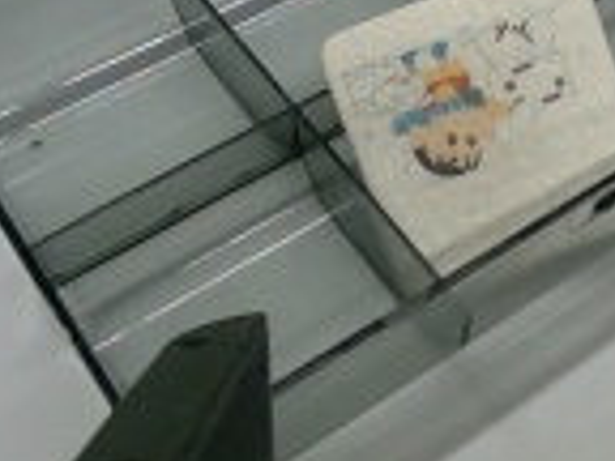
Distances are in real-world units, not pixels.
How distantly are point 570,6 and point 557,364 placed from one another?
0.247 ft

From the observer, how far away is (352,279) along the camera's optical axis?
206 millimetres

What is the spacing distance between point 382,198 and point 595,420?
0.211ft

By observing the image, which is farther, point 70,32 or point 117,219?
point 70,32

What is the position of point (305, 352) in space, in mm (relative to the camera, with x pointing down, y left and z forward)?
(26, 0, 197)

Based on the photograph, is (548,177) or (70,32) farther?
(70,32)

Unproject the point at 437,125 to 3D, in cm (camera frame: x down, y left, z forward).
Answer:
(-2.2, -2.8, 19.5)

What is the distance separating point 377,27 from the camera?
0.20 m

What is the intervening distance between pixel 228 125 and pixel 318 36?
0.115 feet

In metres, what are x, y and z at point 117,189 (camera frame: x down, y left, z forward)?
(-0.009, 0.043, 0.225)

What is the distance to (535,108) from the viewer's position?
193 millimetres

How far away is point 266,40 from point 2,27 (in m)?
0.06

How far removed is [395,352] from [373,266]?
1.71 inches

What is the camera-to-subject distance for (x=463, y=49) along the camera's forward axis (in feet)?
0.64

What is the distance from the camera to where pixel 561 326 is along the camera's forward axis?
0.645 ft

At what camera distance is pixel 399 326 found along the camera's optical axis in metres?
0.15

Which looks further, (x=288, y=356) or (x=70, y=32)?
(x=70, y=32)

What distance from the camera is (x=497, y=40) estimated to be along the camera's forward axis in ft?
0.64

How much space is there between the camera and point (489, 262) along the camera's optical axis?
0.508ft

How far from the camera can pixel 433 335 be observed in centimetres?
16.7

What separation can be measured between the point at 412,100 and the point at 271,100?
34mm
